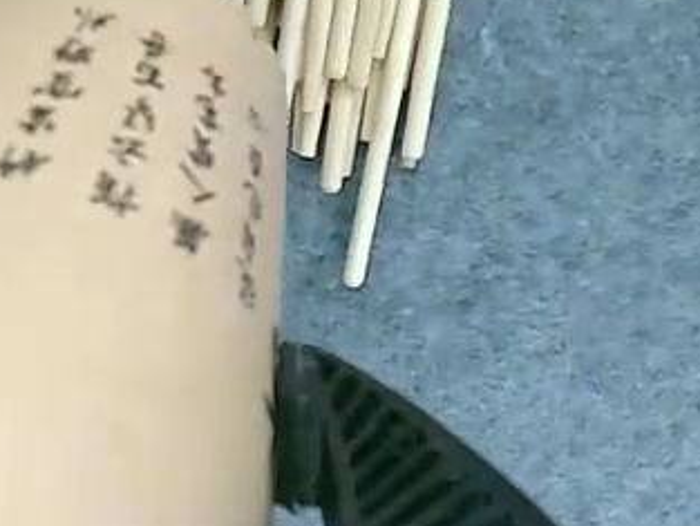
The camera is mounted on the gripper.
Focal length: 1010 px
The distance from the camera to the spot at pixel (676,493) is 29.8cm.
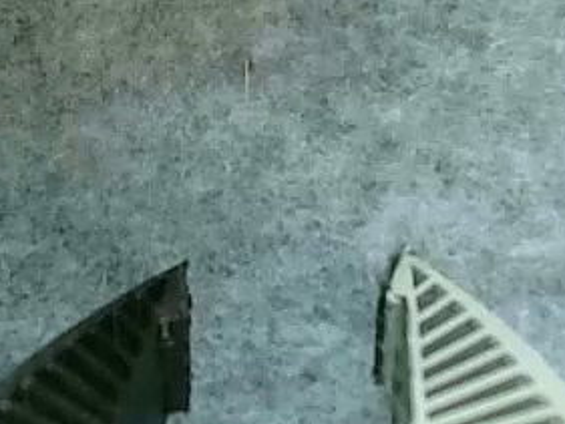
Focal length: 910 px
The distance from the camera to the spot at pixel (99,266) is 13.6cm.
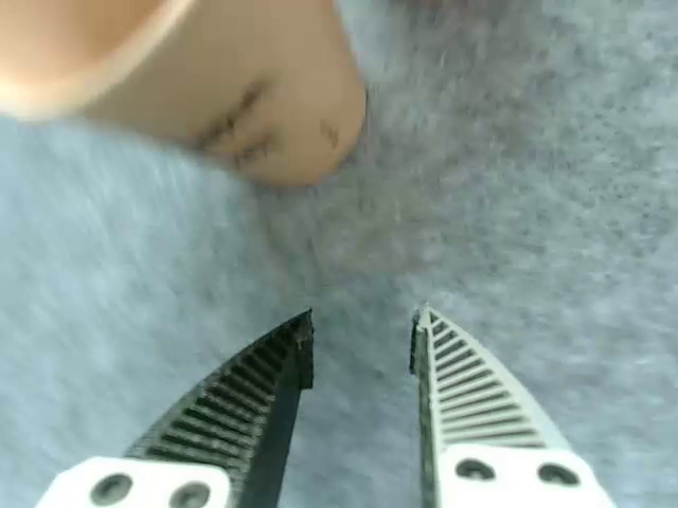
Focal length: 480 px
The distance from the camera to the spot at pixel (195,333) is 16.2cm.
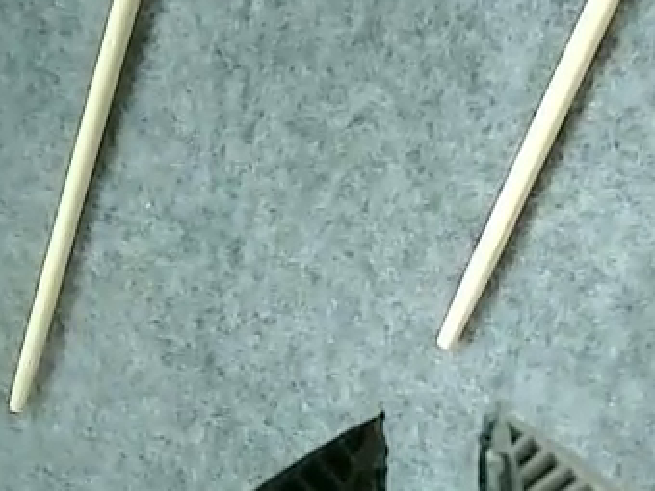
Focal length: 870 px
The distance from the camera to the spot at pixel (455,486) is 21.7cm.
